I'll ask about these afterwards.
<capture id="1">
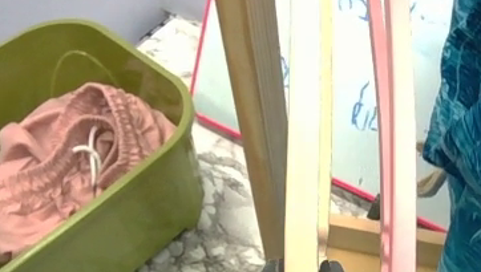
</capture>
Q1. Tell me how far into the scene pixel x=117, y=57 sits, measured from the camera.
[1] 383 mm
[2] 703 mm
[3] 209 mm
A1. 2

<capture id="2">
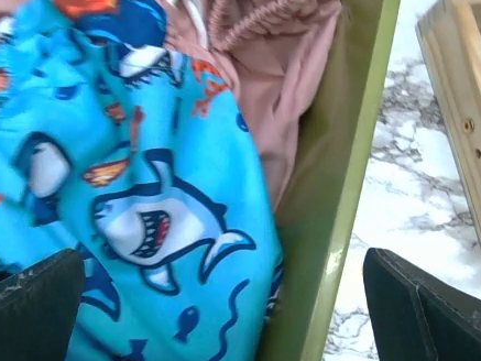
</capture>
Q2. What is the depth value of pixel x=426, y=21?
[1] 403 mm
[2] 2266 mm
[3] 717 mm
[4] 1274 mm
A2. 1

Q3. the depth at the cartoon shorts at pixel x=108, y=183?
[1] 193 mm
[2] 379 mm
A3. 1

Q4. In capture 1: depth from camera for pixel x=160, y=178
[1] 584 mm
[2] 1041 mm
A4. 1

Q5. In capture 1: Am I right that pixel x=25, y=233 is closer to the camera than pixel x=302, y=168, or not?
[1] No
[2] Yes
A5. 1

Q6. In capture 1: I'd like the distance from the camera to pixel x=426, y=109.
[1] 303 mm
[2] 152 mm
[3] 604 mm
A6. 3

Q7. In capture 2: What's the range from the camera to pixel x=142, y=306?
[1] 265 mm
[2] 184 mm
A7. 2

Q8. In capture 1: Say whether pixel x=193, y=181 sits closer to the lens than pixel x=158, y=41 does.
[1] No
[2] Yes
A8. 2

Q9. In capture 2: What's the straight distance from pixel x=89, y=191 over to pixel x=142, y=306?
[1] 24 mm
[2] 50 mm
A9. 2

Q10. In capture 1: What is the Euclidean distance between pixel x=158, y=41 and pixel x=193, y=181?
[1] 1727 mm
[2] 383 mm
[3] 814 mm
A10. 2

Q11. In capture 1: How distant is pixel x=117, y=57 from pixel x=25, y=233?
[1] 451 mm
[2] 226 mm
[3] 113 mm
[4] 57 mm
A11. 2

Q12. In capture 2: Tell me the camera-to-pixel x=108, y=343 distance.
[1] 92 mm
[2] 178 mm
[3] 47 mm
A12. 2

